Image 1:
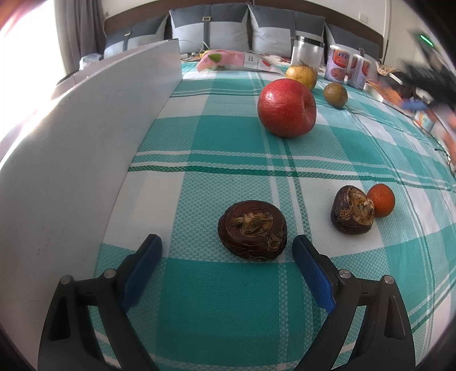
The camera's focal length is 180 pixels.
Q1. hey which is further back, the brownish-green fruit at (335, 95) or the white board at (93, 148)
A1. brownish-green fruit

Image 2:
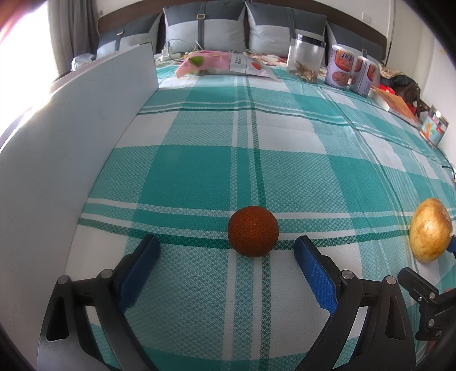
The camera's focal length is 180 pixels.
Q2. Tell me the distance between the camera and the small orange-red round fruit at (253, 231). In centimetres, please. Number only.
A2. 9.6

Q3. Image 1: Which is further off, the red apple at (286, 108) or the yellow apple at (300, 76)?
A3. yellow apple

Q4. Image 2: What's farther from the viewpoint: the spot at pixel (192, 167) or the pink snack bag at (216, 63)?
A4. pink snack bag at (216, 63)

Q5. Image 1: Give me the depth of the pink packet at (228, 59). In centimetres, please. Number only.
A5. 33.8

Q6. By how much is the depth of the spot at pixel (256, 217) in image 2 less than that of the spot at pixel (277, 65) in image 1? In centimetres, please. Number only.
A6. 32.3

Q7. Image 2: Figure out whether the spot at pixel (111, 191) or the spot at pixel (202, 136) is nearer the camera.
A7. spot at pixel (111, 191)

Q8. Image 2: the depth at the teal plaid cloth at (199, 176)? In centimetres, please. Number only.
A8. 14.8

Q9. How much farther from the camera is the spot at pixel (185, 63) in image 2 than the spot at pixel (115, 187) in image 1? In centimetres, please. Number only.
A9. 15.4

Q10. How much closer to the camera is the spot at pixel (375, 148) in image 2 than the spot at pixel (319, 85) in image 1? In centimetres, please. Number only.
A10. 14.4

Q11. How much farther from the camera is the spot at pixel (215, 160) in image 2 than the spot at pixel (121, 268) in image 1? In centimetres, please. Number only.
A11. 8.9

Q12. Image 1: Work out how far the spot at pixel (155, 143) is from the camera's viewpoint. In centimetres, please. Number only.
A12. 18.2

